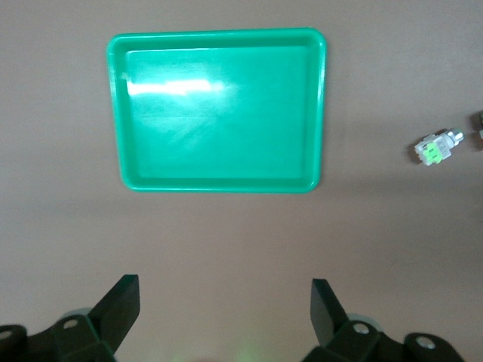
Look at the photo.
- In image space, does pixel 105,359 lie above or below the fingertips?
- below
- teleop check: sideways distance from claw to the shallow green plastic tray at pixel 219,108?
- left by 1.2 inches
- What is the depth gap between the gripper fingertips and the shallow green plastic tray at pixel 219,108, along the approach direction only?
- about 13.2 inches
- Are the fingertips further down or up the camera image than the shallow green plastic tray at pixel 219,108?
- down
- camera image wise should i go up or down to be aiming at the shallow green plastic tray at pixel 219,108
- up
